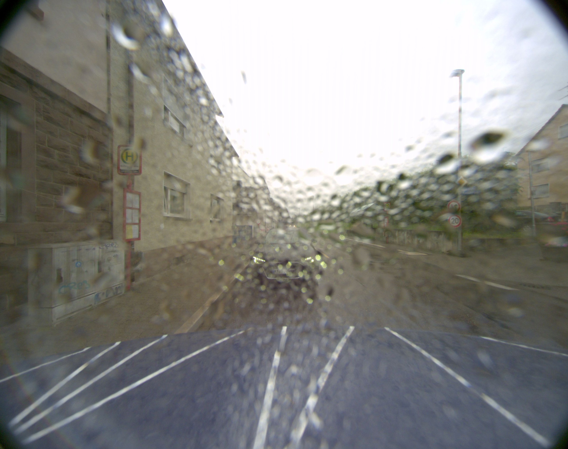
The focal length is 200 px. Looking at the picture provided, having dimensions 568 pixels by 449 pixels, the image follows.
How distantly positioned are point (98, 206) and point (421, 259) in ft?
35.7

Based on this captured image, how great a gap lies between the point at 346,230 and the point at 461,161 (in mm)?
14030

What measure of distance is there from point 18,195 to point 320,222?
1873 inches

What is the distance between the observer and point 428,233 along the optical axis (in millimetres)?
10595

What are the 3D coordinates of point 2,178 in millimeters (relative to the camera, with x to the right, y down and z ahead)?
(-3749, -641, 2646)

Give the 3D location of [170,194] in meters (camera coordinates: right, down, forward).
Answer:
(-4.11, -1.15, 7.14)

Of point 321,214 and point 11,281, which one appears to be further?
point 321,214

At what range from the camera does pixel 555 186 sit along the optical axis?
19.4 m

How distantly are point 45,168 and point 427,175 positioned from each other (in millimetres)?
16168

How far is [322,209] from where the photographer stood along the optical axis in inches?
1905

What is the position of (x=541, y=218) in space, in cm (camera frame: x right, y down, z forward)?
(1533, -50, 1193)

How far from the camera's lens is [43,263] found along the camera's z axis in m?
2.69

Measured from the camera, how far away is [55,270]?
2818 millimetres

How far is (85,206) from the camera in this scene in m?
3.68

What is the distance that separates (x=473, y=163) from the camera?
9.92 metres

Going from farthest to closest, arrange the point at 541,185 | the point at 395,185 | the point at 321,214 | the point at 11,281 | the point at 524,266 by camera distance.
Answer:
the point at 321,214
the point at 541,185
the point at 395,185
the point at 524,266
the point at 11,281

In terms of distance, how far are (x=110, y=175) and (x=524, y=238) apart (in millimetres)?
15442

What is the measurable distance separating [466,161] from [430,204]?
3.60m

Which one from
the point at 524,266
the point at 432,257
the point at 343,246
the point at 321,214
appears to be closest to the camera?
the point at 524,266

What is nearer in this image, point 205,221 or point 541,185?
point 205,221

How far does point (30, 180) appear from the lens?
2873 mm

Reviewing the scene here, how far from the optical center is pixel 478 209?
9.80m

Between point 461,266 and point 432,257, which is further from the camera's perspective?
point 432,257
